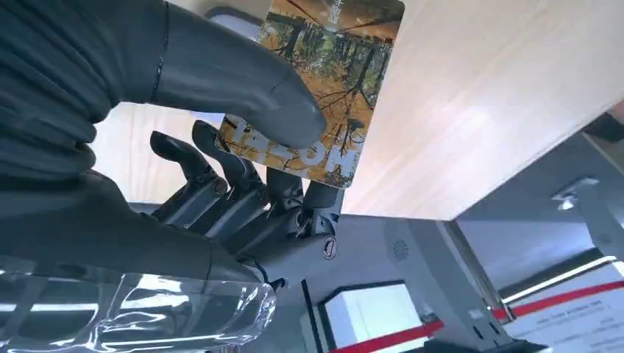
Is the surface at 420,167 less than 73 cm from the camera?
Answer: yes
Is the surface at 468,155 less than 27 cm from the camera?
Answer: no
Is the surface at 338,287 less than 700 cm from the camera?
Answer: yes
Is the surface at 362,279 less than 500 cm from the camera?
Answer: yes
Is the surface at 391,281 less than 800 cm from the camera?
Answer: yes
